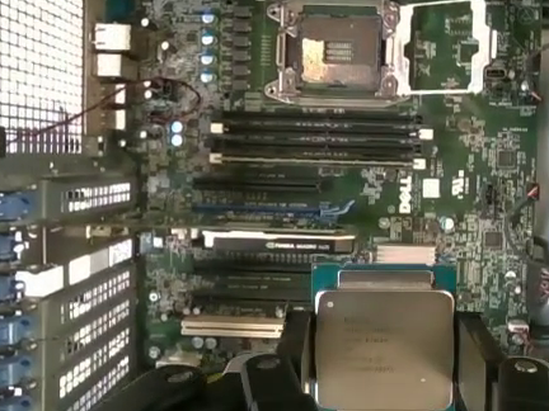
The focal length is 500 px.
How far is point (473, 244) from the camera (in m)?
0.361
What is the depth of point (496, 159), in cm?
35.9
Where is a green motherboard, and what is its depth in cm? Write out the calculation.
Position in the image: (295, 137)
Opposite edges: (141, 146), (535, 149)
Apparent size = sqrt((535 - 141)^2 + (149 - 146)^2) = 394 px
True size ≈ 28.2 cm
Distance = focal length * true size / apparent size = 500 * 28.2 / 394 = 35.8 cm
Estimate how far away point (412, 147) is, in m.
0.356
